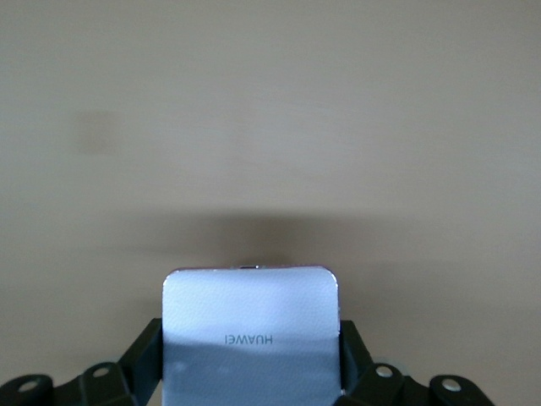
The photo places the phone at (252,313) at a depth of 13 centimeters.
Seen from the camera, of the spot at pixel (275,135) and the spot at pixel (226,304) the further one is the spot at pixel (275,135).
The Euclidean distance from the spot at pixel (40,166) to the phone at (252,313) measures 19 centimeters.
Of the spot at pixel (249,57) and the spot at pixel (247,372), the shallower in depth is the spot at pixel (247,372).
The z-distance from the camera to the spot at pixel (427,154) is 22 centimeters.
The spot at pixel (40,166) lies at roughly 22 centimeters from the camera.
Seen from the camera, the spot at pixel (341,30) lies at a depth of 21 centimeters.
